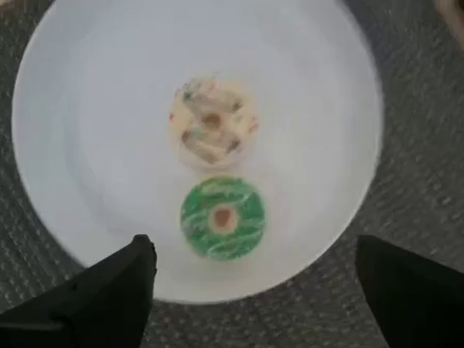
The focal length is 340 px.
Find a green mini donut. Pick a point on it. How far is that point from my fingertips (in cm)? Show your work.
Where the fingertips would meet: pixel (259, 248), depth ≈ 10.9 cm
Green mini donut: pixel (222, 218), depth ≈ 17.8 cm
Ahead = object depth - fingertip depth = 17.8 - 10.9 = 6.9 cm
Right of the fingertips ≈ -1.3 cm
Down from the fingertips ≈ -0.4 cm
Straight-line distance = √(ahead² + right² + down²) = √(6.9² + (-1.3)² + (-0.4)²) = 7.0 cm
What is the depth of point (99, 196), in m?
0.19
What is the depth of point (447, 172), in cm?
20.0
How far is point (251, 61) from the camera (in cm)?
19.6
